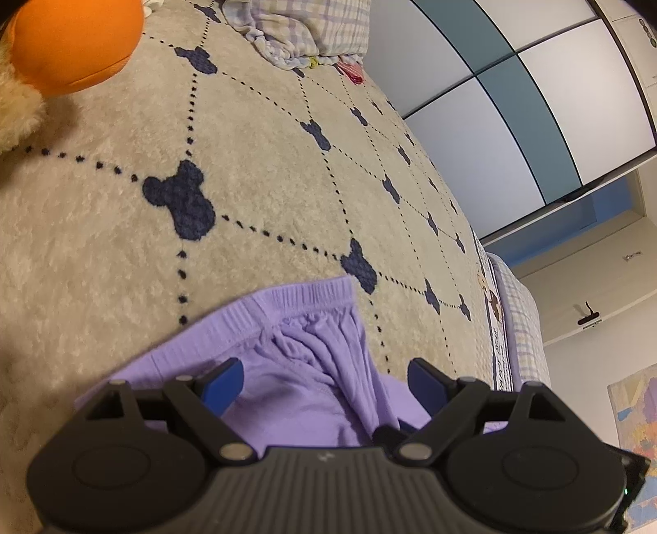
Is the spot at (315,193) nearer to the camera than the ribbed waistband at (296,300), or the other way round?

ribbed waistband at (296,300)

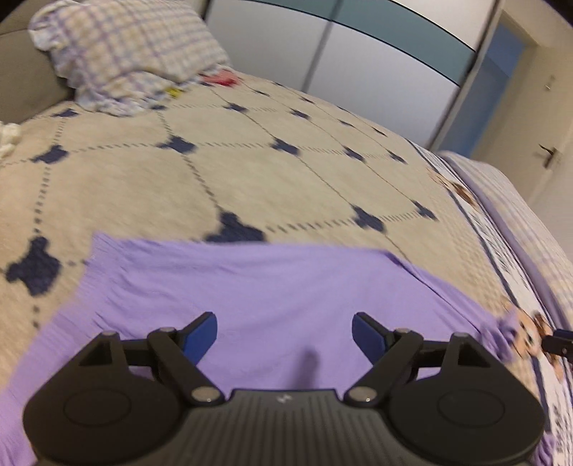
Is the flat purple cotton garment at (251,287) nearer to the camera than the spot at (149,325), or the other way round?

spot at (149,325)

